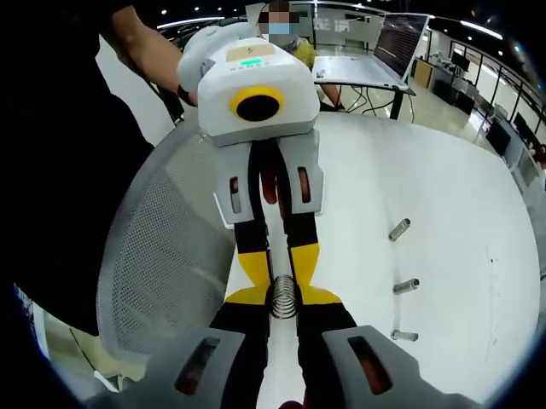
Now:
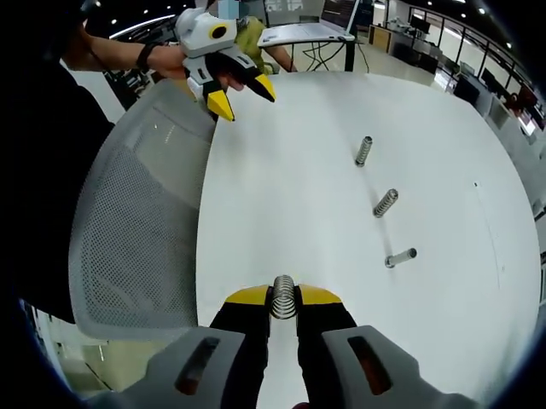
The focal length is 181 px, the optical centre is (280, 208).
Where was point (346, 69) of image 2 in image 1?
[392, 116]
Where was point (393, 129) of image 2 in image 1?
[429, 198]
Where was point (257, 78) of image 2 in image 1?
moved
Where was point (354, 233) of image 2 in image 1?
[371, 305]
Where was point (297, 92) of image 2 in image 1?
[343, 139]
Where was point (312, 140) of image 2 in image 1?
[353, 203]
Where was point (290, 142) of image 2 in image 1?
[331, 202]
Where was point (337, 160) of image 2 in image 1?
[372, 230]
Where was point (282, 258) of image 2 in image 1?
hidden
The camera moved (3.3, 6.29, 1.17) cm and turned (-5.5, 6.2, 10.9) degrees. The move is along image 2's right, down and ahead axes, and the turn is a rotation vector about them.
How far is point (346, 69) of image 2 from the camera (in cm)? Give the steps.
Match in image 1: (392, 116)
Lens distortion: too large to triangulate
Depth by eye ≈ 53.3 cm
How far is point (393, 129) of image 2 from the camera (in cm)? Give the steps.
Match in image 1: (429, 198)
Lens distortion: too large to triangulate
Depth by eye ≈ 31.1 cm
